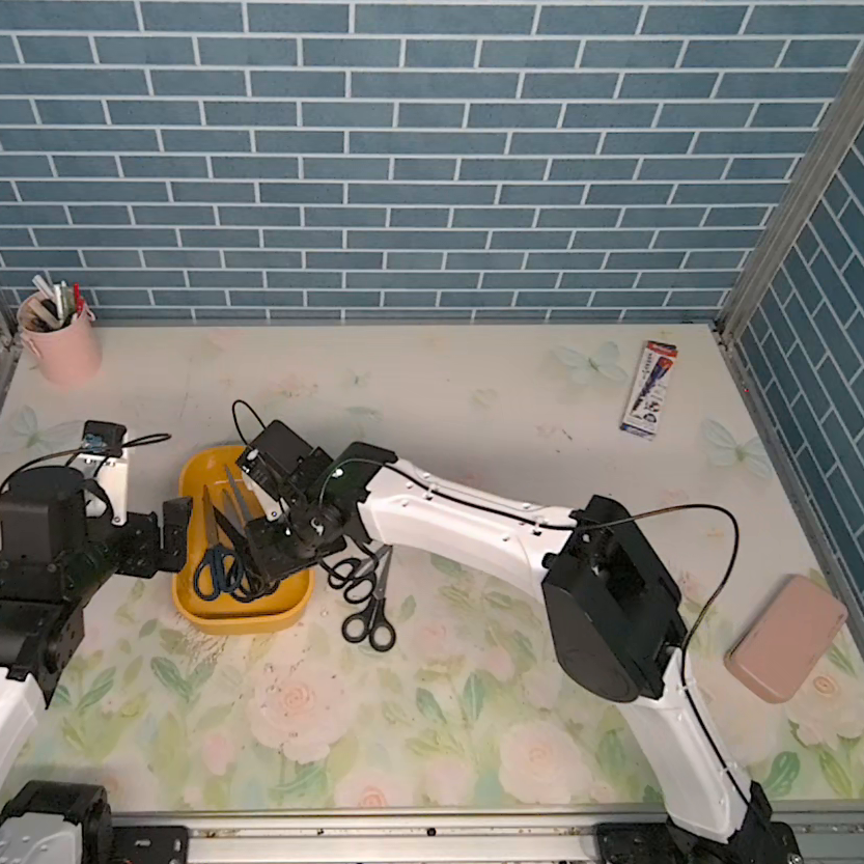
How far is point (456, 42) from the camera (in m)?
0.914
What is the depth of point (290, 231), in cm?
113.4
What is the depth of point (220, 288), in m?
1.216
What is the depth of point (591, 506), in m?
0.568
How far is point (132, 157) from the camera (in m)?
1.034
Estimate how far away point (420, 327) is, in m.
1.273
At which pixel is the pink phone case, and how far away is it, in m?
(783, 643), 0.900 m
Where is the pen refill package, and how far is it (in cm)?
(644, 408), 111.8 cm
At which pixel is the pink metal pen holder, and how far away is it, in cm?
(70, 355), 109.8 cm
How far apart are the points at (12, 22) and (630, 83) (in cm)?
75.3
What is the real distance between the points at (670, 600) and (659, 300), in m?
0.782
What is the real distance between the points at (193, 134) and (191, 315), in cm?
34.2
